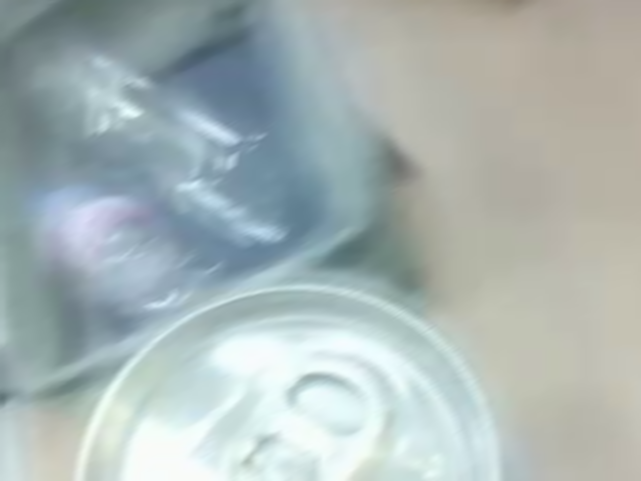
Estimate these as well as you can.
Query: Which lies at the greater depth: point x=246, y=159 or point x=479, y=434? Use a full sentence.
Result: Of point x=246, y=159 and point x=479, y=434, the camera is farther from point x=246, y=159.
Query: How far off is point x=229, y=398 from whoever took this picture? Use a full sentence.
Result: The distance between the lens and point x=229, y=398 is 9.6 centimetres.
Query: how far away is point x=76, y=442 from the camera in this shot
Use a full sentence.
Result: The distance from the camera to point x=76, y=442 comes out to 38.6 centimetres.
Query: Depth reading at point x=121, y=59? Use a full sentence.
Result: Point x=121, y=59 appears at a camera distance of 50.6 centimetres.
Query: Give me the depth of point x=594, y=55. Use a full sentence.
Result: Measured from the camera, point x=594, y=55 is 41.4 centimetres away.
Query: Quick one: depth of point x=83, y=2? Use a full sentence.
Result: The camera is separated from point x=83, y=2 by 45.8 centimetres.
